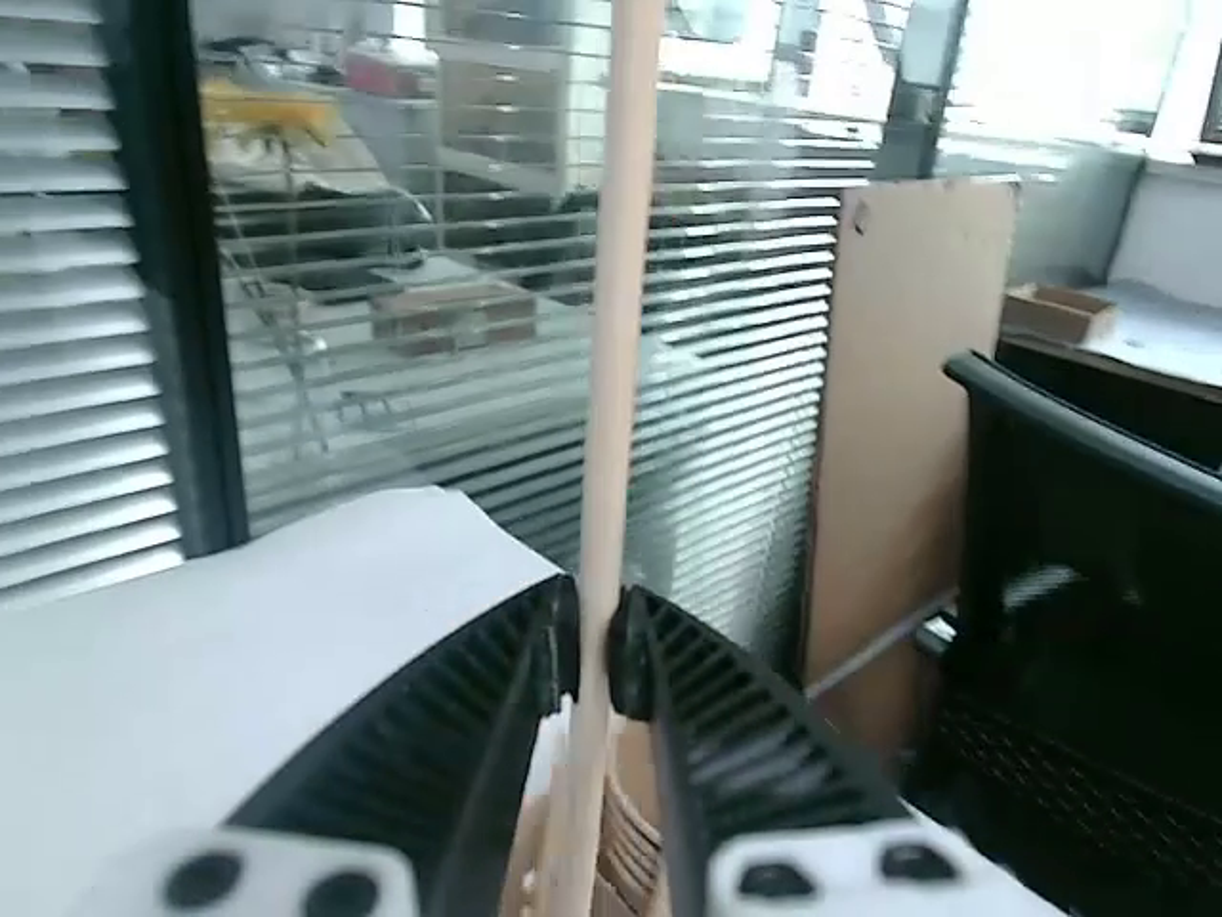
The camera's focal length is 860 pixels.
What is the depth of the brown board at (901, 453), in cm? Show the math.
True size ~ 65.9 cm
Edges: (883, 629), (931, 183)
Size in the image = sqrt((931 - 883)**2 + (629 - 183)**2) = 449 px
Distance = focal length * true size / size in the image = 860 * 65.9 / 449 = 126.2 cm
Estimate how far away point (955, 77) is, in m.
1.163
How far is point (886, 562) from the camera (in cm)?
129.5
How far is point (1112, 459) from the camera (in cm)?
50.8
